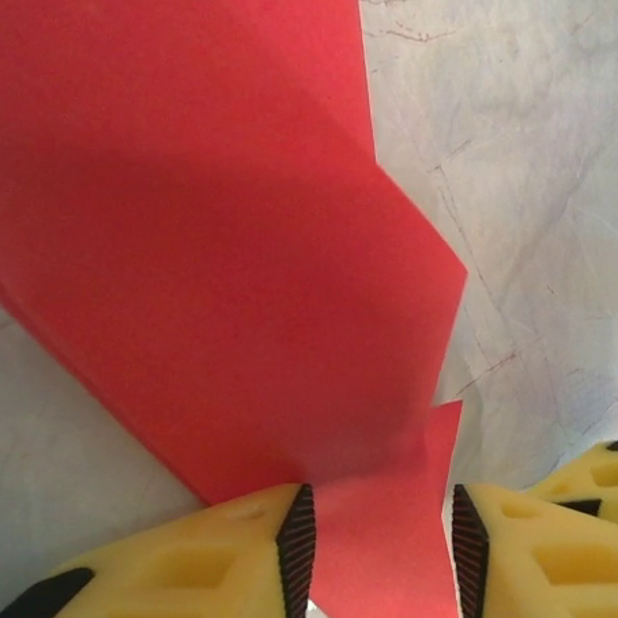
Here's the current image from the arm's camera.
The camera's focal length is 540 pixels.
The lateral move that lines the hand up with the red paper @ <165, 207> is 2.8 centimeters to the left.
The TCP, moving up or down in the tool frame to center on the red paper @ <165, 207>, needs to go 5.4 centimeters up.
